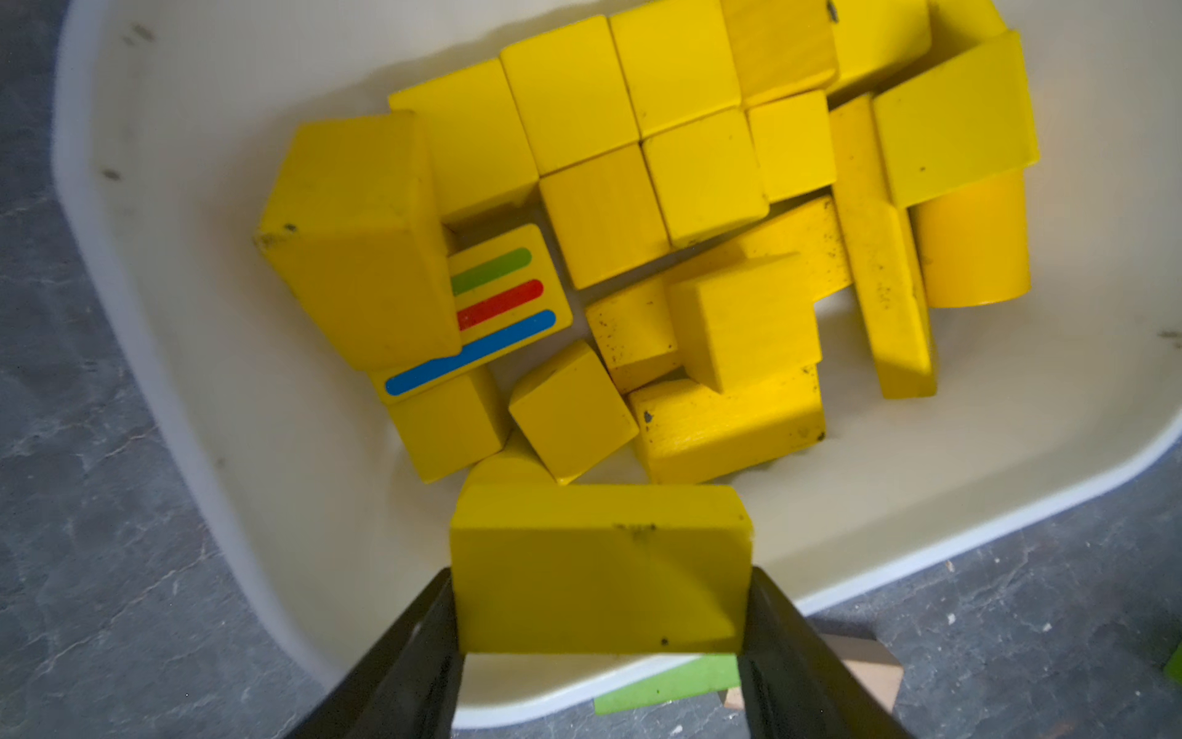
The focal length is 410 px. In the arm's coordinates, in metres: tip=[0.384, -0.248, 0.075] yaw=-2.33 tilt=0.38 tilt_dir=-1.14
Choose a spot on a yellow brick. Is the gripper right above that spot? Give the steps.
Yellow brick: pixel (597, 569)
Where the gripper would land: (596, 592)
Error right in the image ≈ 0.000 m
Error up in the image ≈ 0.012 m
Image right, in the arm's axes = (cos(yaw), sin(yaw)) = (cos(-2.33), sin(-2.33)) = (-0.688, -0.725)
Image up, in the arm's axes = (-sin(yaw), cos(yaw)) = (0.725, -0.688)
Move = error right * image right + error up * image up = 0.000 * (-0.688, -0.725) + 0.012 * (0.725, -0.688) = (0.009, -0.008) m
New position = tip + move = (0.384, -0.248) + (0.009, -0.008) = (0.393, -0.256) m
Distance to move = sqrt(0.009^2 + (-0.008)^2) = 0.012 m
Lined up (within 0.02 m)? 0.012 < 0.02, so yes
